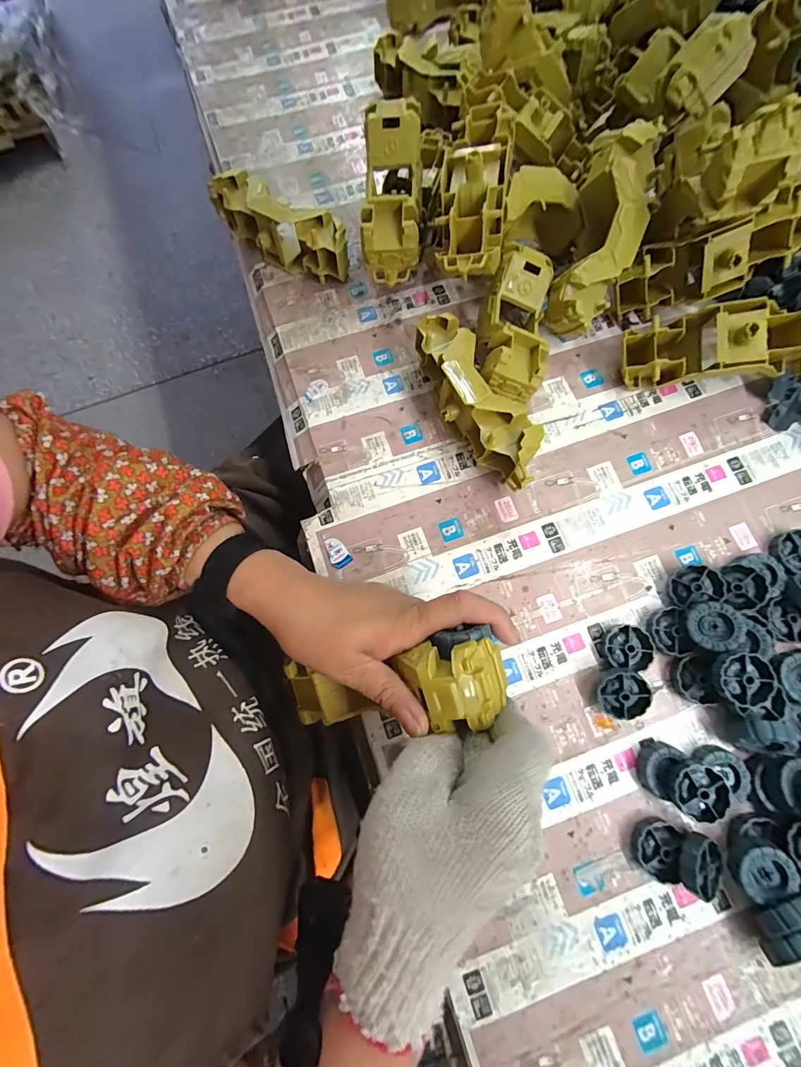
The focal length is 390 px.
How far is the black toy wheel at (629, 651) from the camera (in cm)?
33.1
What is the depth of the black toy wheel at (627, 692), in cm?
31.8
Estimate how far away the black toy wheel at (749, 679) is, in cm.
29.6
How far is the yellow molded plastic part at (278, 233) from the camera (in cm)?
43.1
